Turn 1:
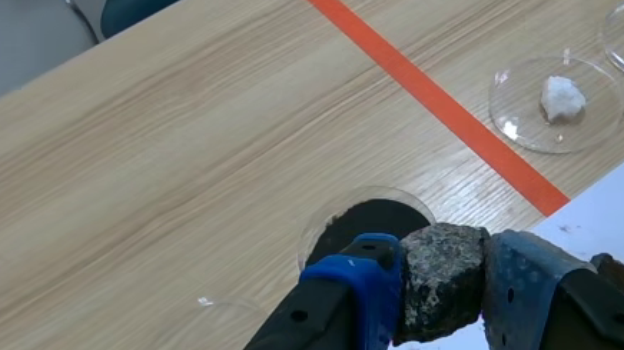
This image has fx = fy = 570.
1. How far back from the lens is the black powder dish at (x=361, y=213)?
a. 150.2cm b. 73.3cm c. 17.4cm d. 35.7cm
d
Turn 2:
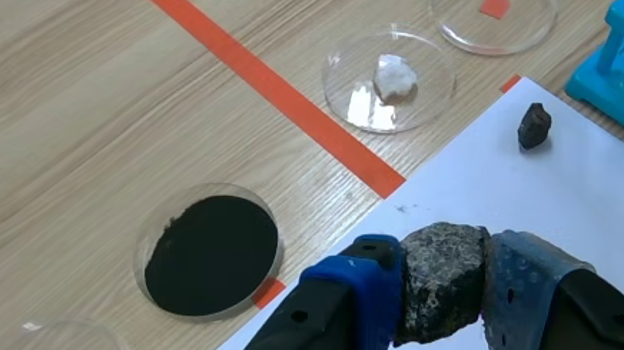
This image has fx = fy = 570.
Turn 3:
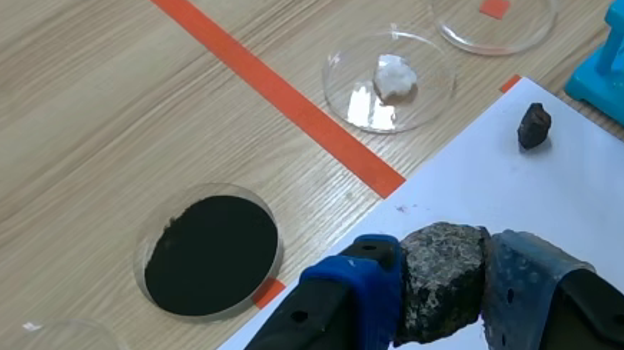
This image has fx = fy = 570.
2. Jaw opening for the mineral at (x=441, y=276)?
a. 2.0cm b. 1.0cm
a
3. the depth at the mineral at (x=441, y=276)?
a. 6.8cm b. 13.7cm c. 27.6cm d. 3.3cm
b
